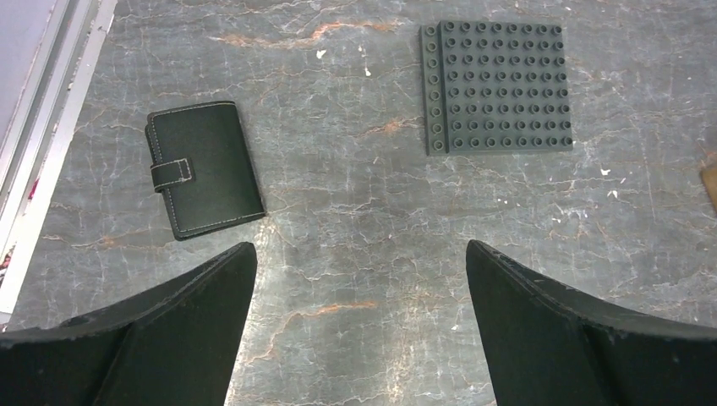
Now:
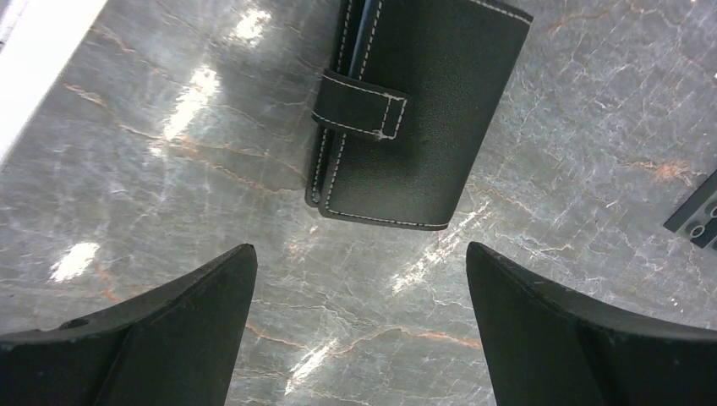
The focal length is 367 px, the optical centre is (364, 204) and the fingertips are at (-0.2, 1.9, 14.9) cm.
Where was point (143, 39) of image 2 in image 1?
[72, 199]
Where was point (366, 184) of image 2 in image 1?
[192, 208]
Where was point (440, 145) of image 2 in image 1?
[219, 171]
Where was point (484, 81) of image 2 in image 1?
[220, 134]
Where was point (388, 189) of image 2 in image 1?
[206, 205]
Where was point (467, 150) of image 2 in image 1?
[240, 168]
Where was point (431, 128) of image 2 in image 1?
[208, 165]
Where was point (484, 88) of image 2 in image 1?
[223, 136]
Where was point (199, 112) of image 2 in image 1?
[107, 221]
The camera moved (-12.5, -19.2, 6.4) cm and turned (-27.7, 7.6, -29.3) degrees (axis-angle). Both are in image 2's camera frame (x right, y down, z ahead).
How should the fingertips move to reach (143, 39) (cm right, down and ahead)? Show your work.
In image 1: (72, 199)
Lens distortion: small
Corrected for the turn = (72, 199) rotated by (27.7, -7.6, 29.3) degrees = (-4, -244)
Disparity in y = -244 - 39 = -283 px
Pixels from centre = -244 - 204 = -448 px
Depth = (focal length * move down - pixels from centre * move ahead) / disparity = (367 * (-19.2) - (-448) * 6.4) / (-283) = (-7046.4 - (-2867.2)) / (-283) = -4179.2 / (-283) = 14.8 cm
Right of the camera = (x - centre x) * depth / focal length = (143 - 364) * 14.8 / 367 = -8.9 cm
Down from the camera = (y - centre y) * depth / focal length = (39 - 204) * 14.8 / 367 = -6.7 cm
From the fingertips = (right, down, depth) - fingertips = (-8.9, -6.7, 14.8) - (-0.2, 1.9, 14.9) = (-8.7, -8.6, -0.1) cm
Between the fingers? no
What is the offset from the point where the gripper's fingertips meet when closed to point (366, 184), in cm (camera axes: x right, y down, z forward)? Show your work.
In image 1: (192, 208)
Lens distortion: small
Corrected for the turn = (192, 208) rotated by (27.7, -7.6, 29.3) degrees = (167, -116)
Disparity in y = -116 - 184 = -300 px
Pixels from centre = -116 - 204 = -320 px
Depth = (focal length * move down - pixels from centre * move ahead) / disparity = (367 * (-19.2) - (-320) * 6.4) / (-300) = (-7046.4 - (-2048)) / (-300) = -4998.4 / (-300) = 16.7 cm
Right of the camera = (x - centre x) * depth / focal length = (366 - 364) * 16.7 / 367 = 0.1 cm
Down from the camera = (y - centre y) * depth / focal length = (184 - 204) * 16.7 / 367 = -0.9 cm
From the fingertips = (right, down, depth) - fingertips = (0.1, -0.9, 16.7) - (-0.2, 1.9, 14.9) = (0.3, -2.8, 1.8) cm
Between the fingers? no
